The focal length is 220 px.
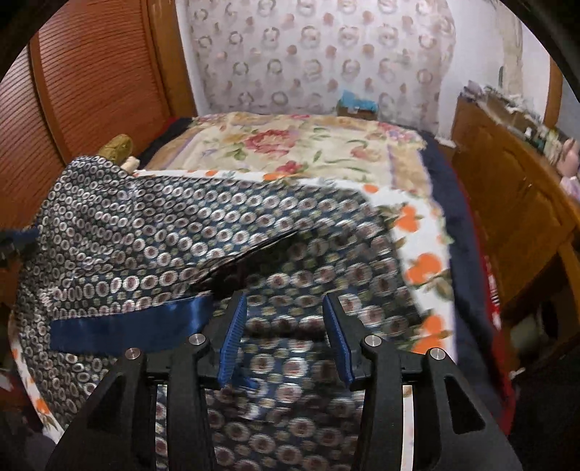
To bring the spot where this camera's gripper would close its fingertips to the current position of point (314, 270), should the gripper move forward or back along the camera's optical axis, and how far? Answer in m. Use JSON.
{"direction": "forward", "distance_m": 0.054}

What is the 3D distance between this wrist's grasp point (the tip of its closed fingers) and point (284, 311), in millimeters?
42

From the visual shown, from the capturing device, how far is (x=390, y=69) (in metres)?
1.24

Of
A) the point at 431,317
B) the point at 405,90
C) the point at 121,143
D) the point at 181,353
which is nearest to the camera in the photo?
the point at 181,353

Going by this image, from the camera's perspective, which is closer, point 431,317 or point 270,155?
point 431,317

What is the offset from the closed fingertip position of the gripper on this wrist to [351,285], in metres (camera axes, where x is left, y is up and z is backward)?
(-0.052, 0.001, -0.037)

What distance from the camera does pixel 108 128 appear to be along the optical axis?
2.327ft

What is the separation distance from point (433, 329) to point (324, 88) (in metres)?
1.97

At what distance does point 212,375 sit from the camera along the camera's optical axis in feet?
0.20

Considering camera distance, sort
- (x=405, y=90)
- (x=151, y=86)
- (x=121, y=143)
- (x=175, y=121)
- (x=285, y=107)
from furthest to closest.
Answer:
(x=285, y=107) → (x=405, y=90) → (x=175, y=121) → (x=151, y=86) → (x=121, y=143)

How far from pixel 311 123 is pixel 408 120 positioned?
41.83 inches

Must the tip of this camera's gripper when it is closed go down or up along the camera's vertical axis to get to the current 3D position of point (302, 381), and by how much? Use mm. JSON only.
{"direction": "down", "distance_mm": 63}

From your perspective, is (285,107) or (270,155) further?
(285,107)

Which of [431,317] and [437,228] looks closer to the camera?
[431,317]

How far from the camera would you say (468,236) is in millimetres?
520

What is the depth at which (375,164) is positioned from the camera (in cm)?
81.0

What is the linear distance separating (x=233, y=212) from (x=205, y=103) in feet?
7.50

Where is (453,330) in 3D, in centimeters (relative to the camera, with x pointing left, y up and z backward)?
(-14.7, -7.9, -14.1)

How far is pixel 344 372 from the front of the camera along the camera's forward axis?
0.07 metres

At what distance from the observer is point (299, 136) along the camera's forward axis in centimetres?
101.8

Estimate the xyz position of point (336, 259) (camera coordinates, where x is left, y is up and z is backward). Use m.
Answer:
(-0.044, -0.016, -0.184)

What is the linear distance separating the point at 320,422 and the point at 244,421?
0.05m

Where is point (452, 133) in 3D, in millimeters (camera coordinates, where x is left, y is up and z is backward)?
(-1524, 962, -1410)

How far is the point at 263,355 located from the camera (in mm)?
150

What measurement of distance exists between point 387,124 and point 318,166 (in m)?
0.67

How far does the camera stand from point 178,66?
1.44m

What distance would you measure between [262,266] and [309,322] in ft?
0.21
